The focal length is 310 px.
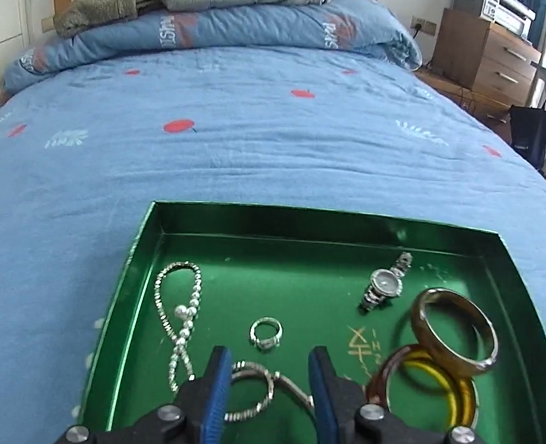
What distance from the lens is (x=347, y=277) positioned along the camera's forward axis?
0.22 m

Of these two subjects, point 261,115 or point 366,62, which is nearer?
point 261,115

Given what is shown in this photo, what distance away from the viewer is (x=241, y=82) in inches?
22.21

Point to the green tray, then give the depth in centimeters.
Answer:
(153, 255), 21.5 centimeters

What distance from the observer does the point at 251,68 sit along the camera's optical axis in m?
0.66

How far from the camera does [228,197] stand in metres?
0.28

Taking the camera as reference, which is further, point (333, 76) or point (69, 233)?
point (333, 76)

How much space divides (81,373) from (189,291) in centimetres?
9.2

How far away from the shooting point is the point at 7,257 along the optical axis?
0.691ft

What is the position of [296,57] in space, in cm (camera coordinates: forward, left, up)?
(80.6, -6.7, 48.0)

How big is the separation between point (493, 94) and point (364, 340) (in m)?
1.76

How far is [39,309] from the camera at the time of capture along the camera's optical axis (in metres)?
0.18

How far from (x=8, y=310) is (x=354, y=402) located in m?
0.25

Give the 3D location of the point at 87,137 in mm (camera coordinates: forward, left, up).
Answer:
(379, 264, 132)

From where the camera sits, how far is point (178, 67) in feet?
2.20

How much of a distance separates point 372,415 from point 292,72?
71.4 centimetres

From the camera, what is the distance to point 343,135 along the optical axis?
0.41 metres

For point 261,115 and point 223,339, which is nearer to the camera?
point 223,339
